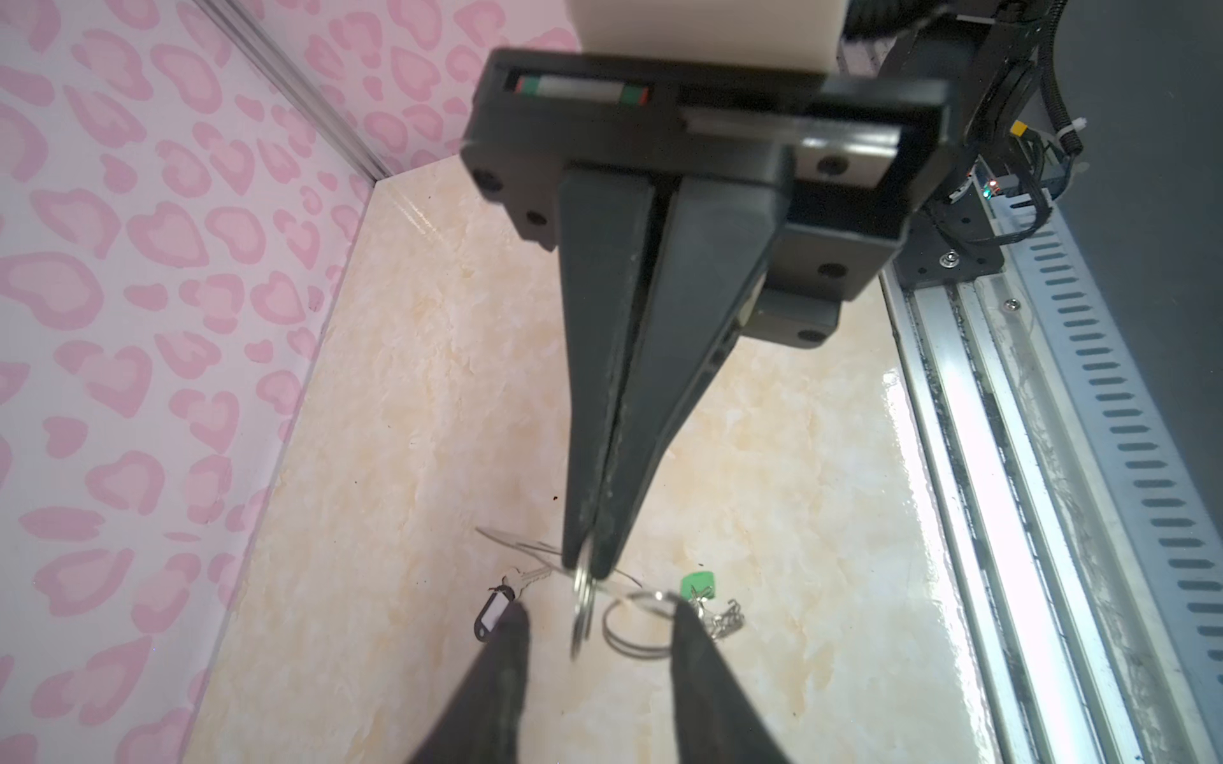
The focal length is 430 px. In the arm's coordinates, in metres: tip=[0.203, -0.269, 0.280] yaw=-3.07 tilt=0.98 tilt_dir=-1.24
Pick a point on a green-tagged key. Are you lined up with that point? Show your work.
Green-tagged key: pixel (698, 582)
Where the gripper would land, going straight down: (720, 616)
Gap right in the picture ~ -0.013 m
Gap up in the picture ~ 0.022 m
Picture right, in the arm's axes = (cos(yaw), sin(yaw)) = (cos(-3.07), sin(-3.07)) = (-0.997, -0.072)
Picture up, in the arm's axes = (-sin(yaw), cos(yaw)) = (0.072, -0.997)
Move = gap right * picture right + gap up * picture up = -0.013 * (-0.997, -0.072) + 0.022 * (0.072, -0.997) = (0.015, -0.021) m
Target = tip + move = (0.203, -0.269) + (0.015, -0.021) = (0.218, -0.290) m
Length of the move = sqrt(0.015**2 + (-0.021)**2) = 0.026 m
Lined up (within 0.02 m)? 0.026 >= 0.02, so no
